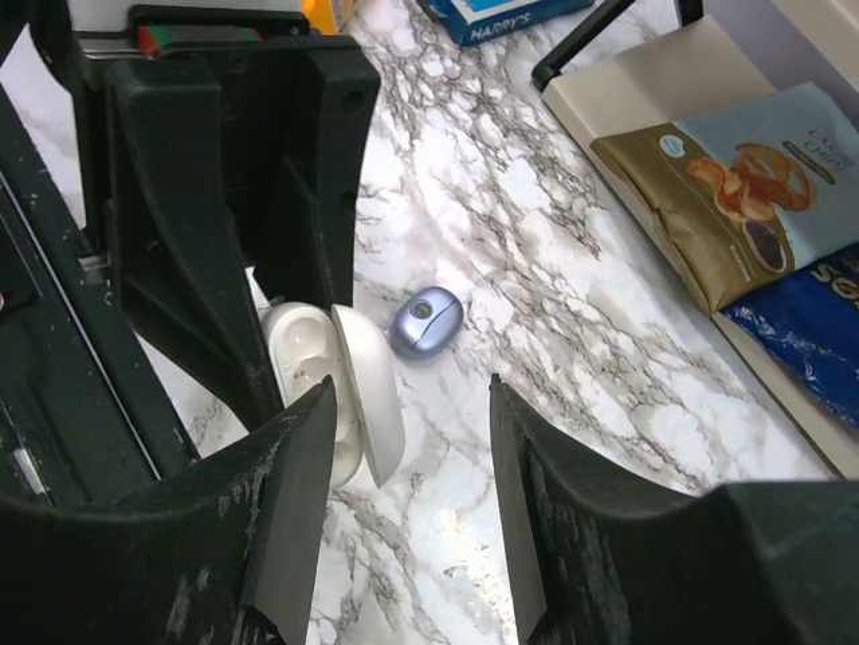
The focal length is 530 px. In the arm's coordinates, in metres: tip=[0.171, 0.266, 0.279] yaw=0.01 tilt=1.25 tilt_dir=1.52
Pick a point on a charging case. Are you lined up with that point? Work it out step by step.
Charging case: at (314, 346)
Where the gripper would land if it went straight down: (400, 413)
Gap right in the image ~ -0.030 m
Gap up in the image ~ 0.020 m
Image right, in the arm's axes = (cos(yaw), sin(yaw)) = (cos(0.01), sin(0.01)) = (1.000, 0.010)
Image up, in the arm's axes = (-sin(yaw), cos(yaw)) = (-0.010, 1.000)
Move = gap right * image right + gap up * image up = -0.030 * (1.000, 0.010) + 0.020 * (-0.010, 1.000) = (-0.030, 0.020) m
New position = tip + move = (0.171, 0.266) + (-0.030, 0.020) = (0.141, 0.286) m
Distance to move = sqrt((-0.030)**2 + 0.020**2) = 0.036 m
Lined up (within 0.02 m)? 0.036 >= 0.02, so no
